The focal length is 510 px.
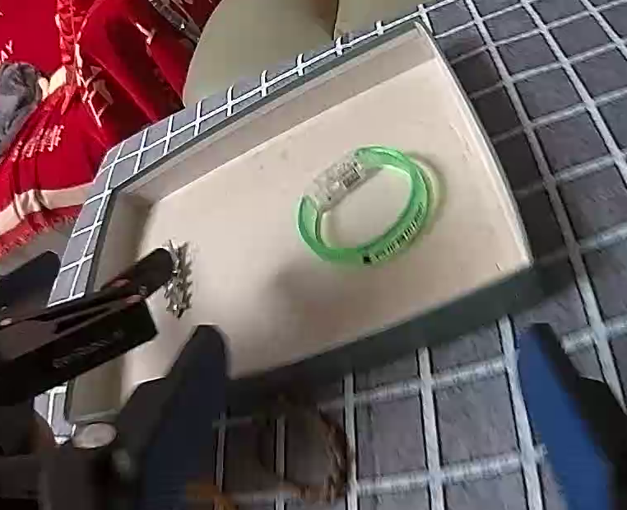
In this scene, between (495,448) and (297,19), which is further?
(297,19)

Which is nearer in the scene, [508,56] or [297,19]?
[508,56]

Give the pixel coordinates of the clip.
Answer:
[178, 281]

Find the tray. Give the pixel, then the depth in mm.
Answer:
(495, 178), 225 mm

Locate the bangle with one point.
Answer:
[369,204]

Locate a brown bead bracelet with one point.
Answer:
(314, 454)

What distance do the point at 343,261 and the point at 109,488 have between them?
8.15 inches

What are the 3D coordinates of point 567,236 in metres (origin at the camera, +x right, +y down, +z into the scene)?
(0.117, -0.007, 0.214)

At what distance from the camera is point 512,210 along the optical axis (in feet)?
0.672

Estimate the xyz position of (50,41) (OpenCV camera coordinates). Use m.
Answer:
(-0.865, -0.650, 1.365)

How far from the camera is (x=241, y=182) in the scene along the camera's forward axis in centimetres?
36.8

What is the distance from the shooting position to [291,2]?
70.3cm

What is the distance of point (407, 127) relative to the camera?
307mm

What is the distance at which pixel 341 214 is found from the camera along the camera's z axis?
0.969 ft

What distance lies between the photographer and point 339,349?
0.215 metres

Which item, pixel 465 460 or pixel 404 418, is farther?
pixel 404 418

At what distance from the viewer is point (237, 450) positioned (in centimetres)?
25.1

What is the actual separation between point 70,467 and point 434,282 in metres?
0.194

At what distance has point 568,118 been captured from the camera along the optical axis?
24.5cm

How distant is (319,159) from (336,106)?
0.163ft

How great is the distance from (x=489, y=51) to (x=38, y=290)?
336 millimetres
